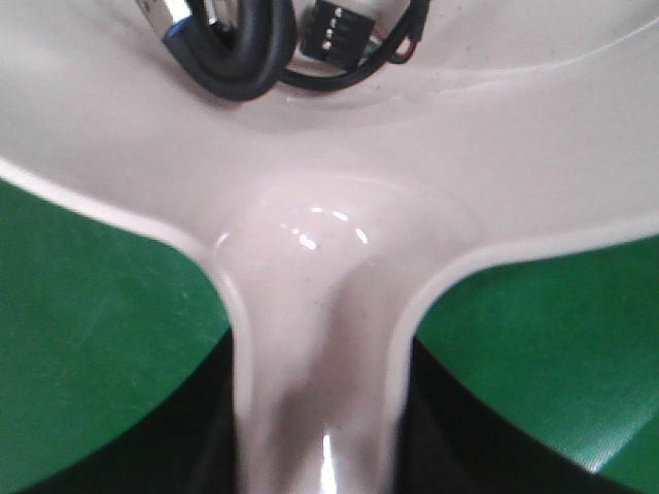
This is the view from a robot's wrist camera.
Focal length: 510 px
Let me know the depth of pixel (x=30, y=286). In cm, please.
approx. 20.6 cm
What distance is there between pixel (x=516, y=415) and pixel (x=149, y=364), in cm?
approx. 14.2 cm
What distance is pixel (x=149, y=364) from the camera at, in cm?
approx. 21.0 cm
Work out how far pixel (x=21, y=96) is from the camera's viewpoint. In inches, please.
approx. 4.2 in
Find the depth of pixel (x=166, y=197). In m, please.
approx. 0.106 m
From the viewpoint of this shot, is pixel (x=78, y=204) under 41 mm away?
no
